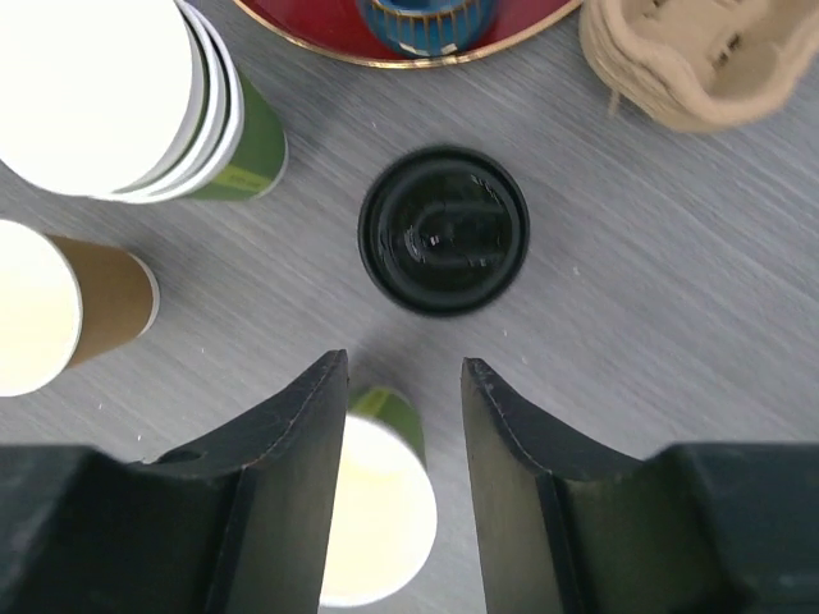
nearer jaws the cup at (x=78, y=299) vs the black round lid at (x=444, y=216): The black round lid.
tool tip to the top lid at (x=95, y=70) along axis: 94 millimeters.
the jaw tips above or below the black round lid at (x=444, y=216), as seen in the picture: Below.
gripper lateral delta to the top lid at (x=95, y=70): Left: 110 millimeters.
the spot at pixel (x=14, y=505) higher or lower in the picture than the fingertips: Lower.
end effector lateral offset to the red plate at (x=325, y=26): Left: 51 millimeters.
